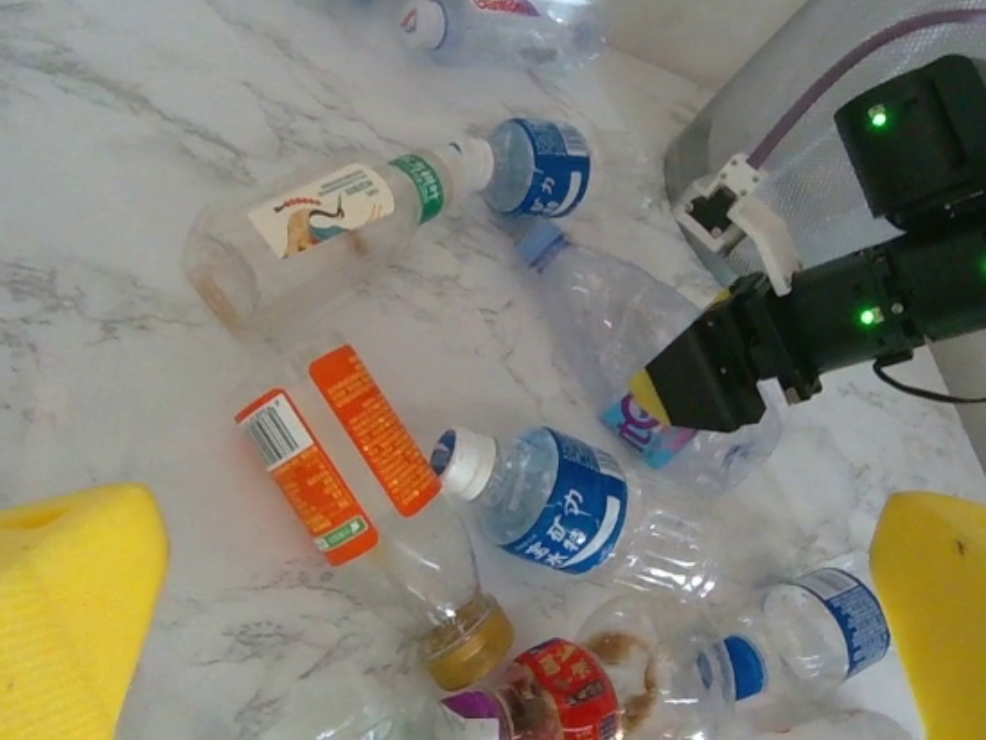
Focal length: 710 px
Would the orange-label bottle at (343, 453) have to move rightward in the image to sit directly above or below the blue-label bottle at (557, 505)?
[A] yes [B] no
[A] yes
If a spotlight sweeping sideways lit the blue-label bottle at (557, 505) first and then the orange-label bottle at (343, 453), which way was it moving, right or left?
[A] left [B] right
[A] left
